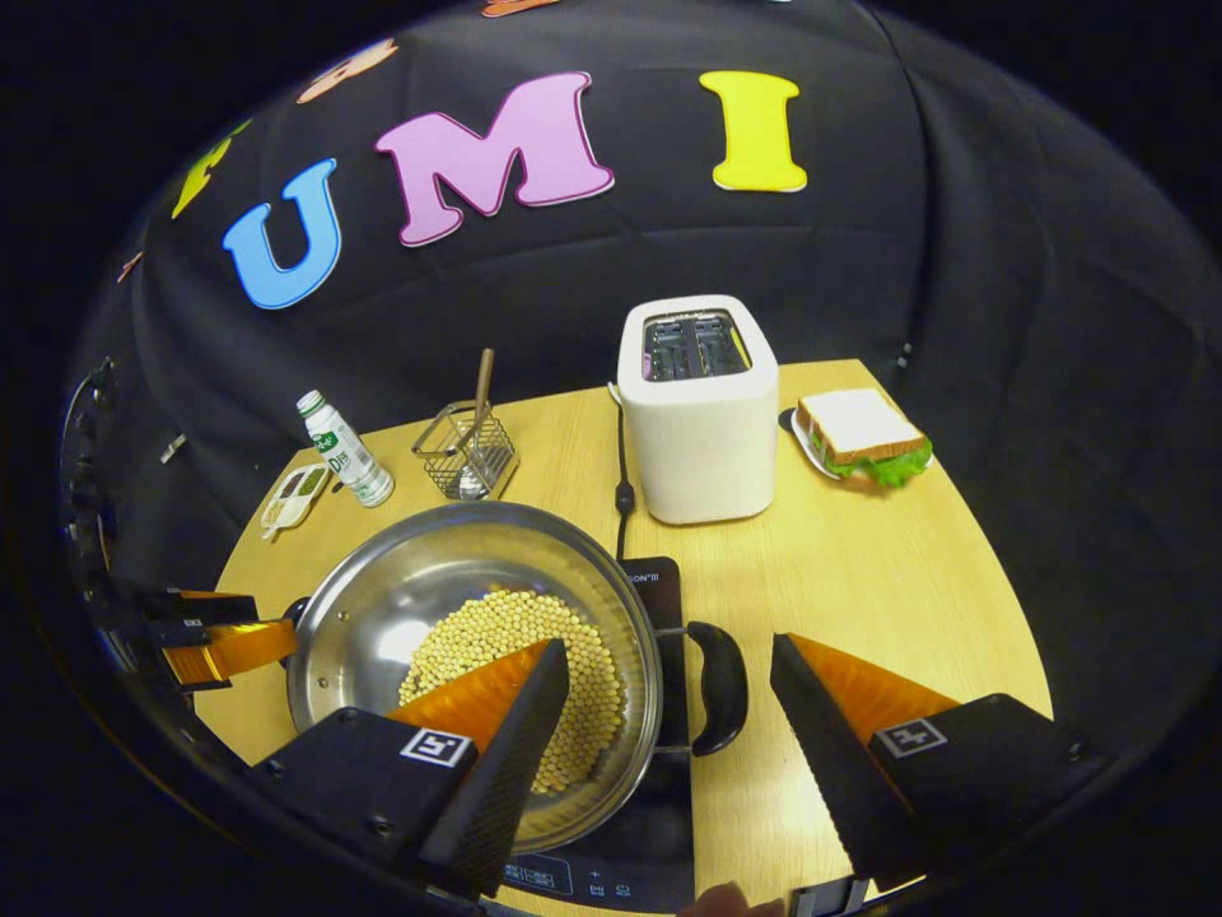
Estimate depth: the sandwich. I need it in centimeters. It may not be in the frame, in which case answer "can't see it".
=> 36.1 cm
Find a white toaster. Give the pixel, then the depth in centimeters. It may not be in the frame, in which case answer "can't see it".
=> (696, 428), 29.7 cm
